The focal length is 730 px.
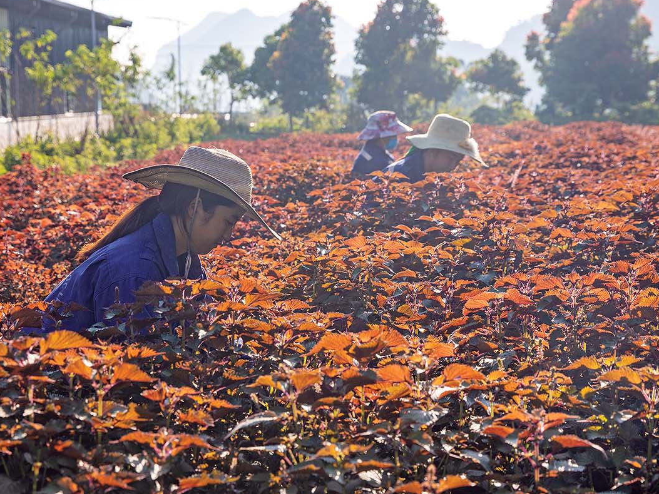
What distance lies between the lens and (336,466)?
1.62 m

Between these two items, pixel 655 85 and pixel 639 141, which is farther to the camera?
pixel 655 85

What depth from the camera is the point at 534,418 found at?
167cm

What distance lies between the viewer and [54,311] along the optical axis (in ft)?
7.66

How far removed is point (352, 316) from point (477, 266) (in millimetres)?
772

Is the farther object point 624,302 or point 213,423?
point 624,302

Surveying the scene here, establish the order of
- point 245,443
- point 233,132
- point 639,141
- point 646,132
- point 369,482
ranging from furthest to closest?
point 233,132 → point 646,132 → point 639,141 → point 245,443 → point 369,482

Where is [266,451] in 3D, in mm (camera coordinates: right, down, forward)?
(-170, 556, 1980)

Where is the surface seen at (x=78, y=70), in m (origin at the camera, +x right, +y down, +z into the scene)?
(-6.91, -4.85, 20.01)

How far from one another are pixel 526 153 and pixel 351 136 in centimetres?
970

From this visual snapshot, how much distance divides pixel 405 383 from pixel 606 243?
6.93 feet

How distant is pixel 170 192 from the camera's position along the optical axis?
309 centimetres

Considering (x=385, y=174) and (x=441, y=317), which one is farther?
(x=385, y=174)

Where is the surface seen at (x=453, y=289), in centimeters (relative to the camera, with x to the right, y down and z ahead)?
(47, 16, 279)

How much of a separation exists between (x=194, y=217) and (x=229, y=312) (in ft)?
2.75

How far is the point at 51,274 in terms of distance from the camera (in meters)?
4.32

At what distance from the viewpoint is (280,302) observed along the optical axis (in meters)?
2.60

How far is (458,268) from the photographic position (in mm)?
3353

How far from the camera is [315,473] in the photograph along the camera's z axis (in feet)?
5.55

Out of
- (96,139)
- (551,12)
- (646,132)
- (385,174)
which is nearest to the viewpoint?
(385,174)

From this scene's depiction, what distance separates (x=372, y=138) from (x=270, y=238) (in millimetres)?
3414

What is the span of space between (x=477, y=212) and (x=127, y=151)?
15667mm

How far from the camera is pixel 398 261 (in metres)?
3.45
